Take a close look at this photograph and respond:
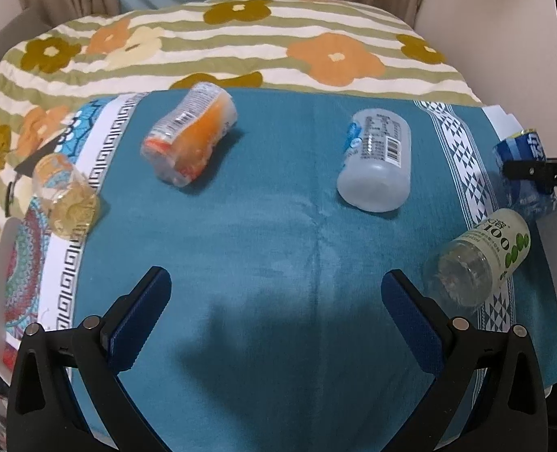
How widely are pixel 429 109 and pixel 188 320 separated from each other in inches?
15.23

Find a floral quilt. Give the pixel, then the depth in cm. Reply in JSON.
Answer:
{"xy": [239, 43], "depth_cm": 59.2}

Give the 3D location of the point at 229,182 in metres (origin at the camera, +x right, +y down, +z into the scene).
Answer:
(-0.044, -0.039, 0.222)

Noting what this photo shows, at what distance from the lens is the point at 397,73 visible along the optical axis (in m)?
0.551

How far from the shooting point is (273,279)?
19.2cm

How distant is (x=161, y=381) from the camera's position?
0.158 metres

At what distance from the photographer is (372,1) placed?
0.822m

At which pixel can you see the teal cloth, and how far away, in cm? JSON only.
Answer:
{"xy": [279, 234], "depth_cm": 20.5}

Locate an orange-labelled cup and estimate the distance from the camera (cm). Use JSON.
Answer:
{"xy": [190, 139], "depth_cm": 18.1}

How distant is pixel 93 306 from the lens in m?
0.175

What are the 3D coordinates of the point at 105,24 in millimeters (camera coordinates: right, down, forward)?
(-853, -942, 678)

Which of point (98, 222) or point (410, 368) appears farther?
point (98, 222)

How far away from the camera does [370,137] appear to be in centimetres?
17.4

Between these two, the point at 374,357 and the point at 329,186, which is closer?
the point at 374,357

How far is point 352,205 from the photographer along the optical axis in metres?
0.209

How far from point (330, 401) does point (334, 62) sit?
726 millimetres

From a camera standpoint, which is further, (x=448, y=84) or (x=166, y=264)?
(x=448, y=84)

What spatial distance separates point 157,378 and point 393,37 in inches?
42.76

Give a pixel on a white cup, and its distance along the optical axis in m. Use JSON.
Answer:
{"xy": [377, 161], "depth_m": 0.163}

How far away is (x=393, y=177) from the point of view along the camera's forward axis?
165 millimetres

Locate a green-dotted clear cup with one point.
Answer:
[482,258]

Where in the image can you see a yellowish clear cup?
(65, 197)

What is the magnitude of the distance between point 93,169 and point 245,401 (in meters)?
0.282
